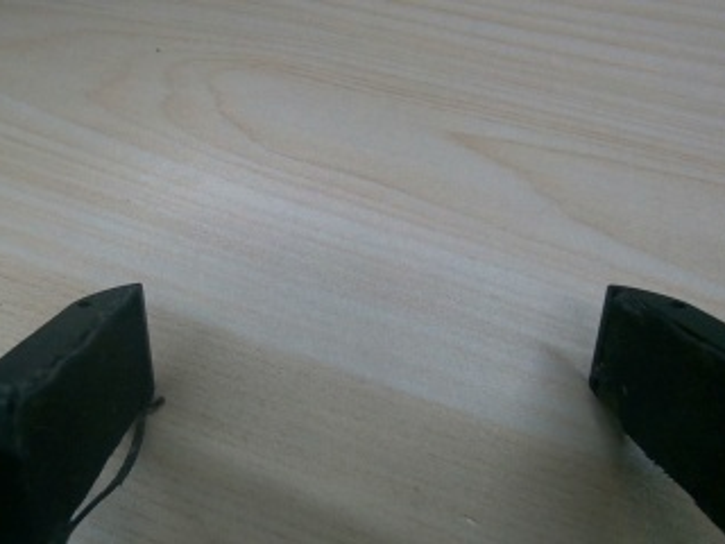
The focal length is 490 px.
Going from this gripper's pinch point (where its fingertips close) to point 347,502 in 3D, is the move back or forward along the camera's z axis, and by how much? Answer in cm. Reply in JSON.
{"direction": "back", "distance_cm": 2.4}

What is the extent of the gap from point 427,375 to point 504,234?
40 millimetres

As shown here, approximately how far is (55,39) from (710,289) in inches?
7.40

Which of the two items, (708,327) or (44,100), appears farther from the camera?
(44,100)

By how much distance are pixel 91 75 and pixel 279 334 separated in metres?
0.098

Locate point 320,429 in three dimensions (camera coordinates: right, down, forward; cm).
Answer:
(-0.8, 3.0, 9.4)

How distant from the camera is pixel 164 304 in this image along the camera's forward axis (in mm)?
104

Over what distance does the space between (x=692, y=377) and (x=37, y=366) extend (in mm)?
85

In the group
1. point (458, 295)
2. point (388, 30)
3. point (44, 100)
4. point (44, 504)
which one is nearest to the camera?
point (44, 504)

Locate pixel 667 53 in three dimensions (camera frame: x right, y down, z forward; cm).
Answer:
(9.0, -6.5, 15.2)

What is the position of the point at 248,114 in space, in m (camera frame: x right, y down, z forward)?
(-0.031, -0.043, 0.132)

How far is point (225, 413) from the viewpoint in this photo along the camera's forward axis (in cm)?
9.4

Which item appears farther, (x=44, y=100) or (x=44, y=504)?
(x=44, y=100)

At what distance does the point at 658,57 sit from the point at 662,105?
0.065ft

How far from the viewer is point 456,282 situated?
111 mm

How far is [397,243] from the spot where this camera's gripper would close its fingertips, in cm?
1.7

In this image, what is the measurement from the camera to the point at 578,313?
110mm

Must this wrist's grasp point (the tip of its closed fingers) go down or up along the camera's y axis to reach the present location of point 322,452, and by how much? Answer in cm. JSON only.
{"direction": "down", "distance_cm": 2.5}

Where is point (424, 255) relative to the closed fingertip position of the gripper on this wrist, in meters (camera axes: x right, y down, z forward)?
(0.013, -0.012, 0.001)

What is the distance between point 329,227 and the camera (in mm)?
116

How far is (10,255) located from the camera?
4.21 inches

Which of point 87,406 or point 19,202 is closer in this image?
point 87,406

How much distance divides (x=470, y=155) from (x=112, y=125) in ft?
0.312

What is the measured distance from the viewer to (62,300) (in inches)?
4.04

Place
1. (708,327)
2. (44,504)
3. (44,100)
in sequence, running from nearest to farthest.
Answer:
(44,504)
(708,327)
(44,100)

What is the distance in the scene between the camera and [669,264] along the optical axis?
4.59 inches

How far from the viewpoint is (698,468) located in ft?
0.235
